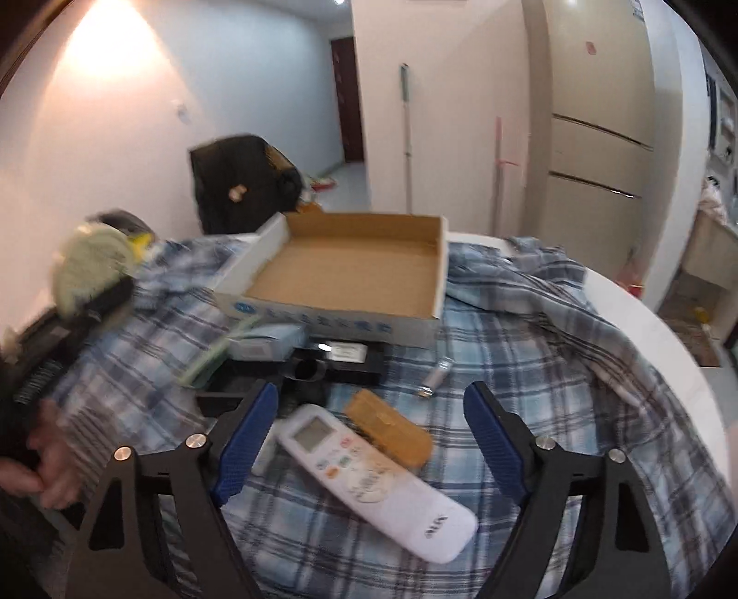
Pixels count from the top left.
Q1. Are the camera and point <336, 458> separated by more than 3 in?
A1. Yes

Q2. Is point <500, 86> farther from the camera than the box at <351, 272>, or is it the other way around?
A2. That would be point <500, 86>.

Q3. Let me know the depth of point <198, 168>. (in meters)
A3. I'd estimate 1.213 m.

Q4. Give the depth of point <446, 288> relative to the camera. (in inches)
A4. 12.2 in or so.

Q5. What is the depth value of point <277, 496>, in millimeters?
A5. It's about 155 mm away.

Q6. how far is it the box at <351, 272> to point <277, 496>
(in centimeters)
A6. approx 25.8 cm

